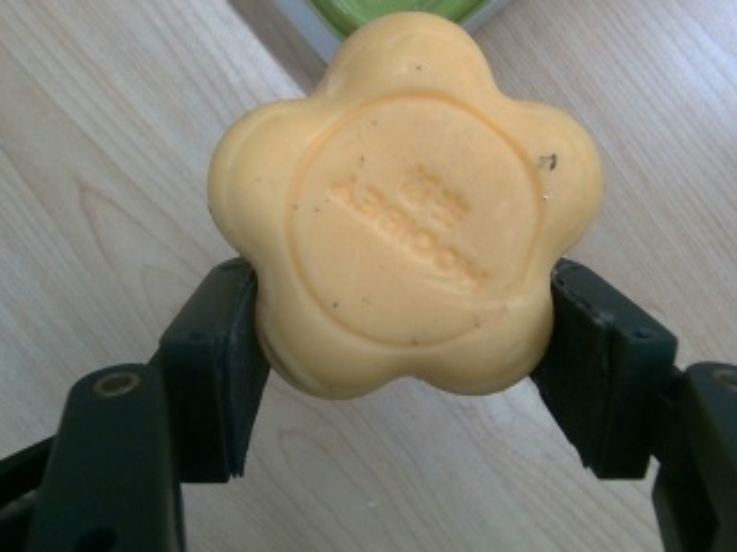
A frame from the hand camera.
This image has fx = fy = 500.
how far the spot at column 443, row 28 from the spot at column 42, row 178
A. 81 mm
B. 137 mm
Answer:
B.
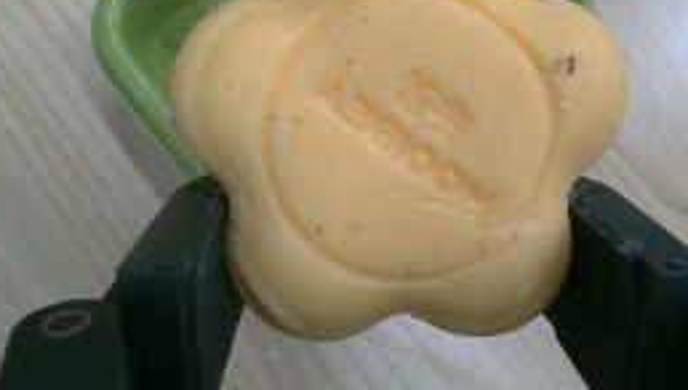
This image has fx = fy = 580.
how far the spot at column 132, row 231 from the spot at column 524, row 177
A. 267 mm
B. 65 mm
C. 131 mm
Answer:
C.
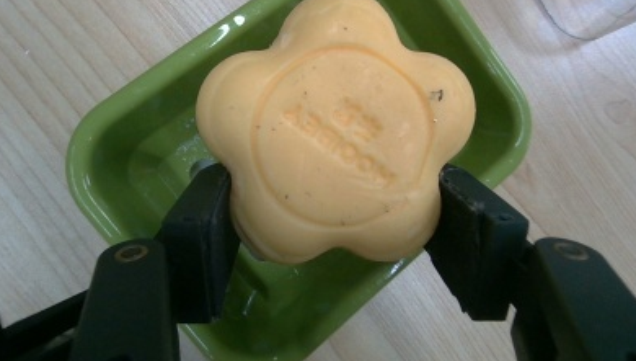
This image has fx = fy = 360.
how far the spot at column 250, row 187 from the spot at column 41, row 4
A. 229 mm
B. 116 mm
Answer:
B.
